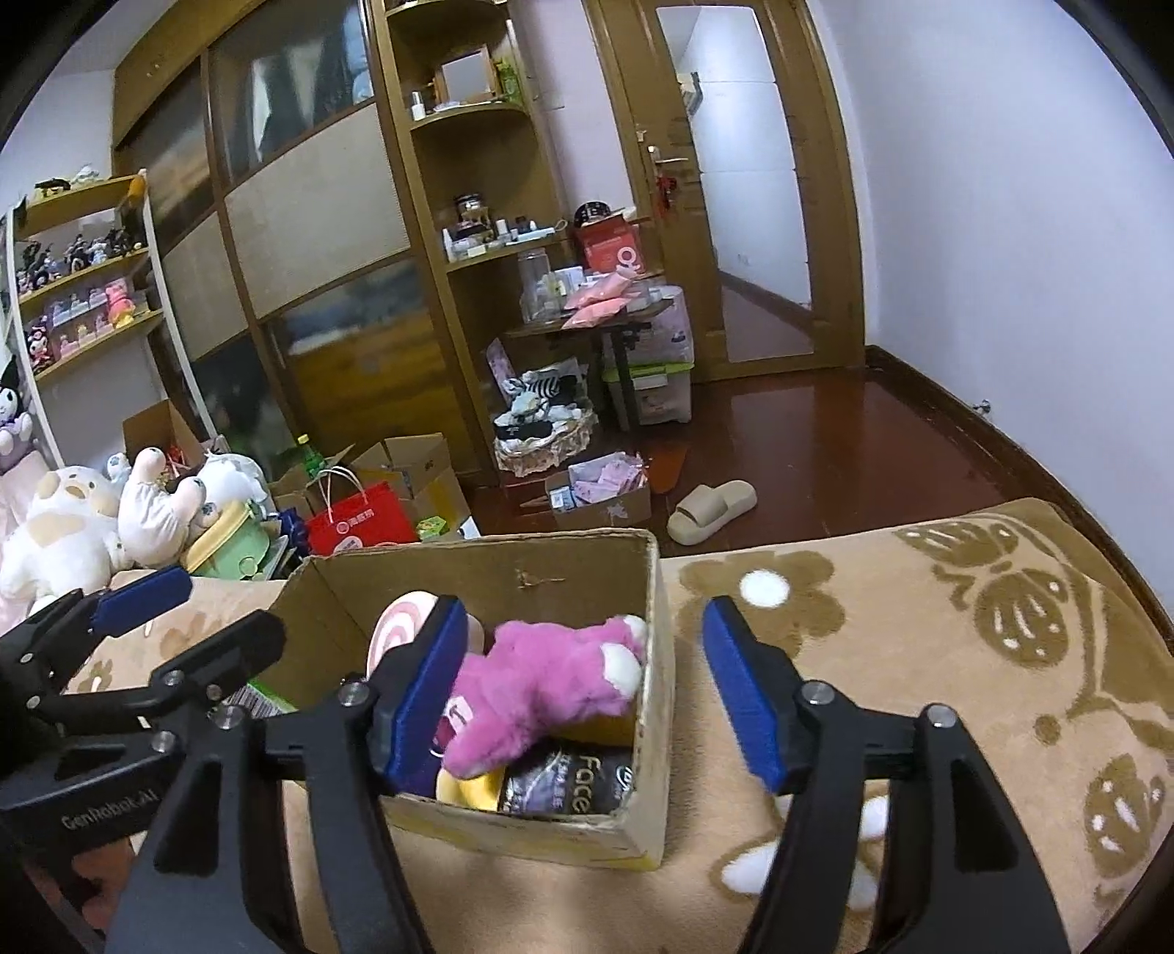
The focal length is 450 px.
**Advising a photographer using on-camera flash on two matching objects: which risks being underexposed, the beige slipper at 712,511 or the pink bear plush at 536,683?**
the beige slipper

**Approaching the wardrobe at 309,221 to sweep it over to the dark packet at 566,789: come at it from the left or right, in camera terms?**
left

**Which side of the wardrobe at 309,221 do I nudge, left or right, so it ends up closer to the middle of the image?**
left

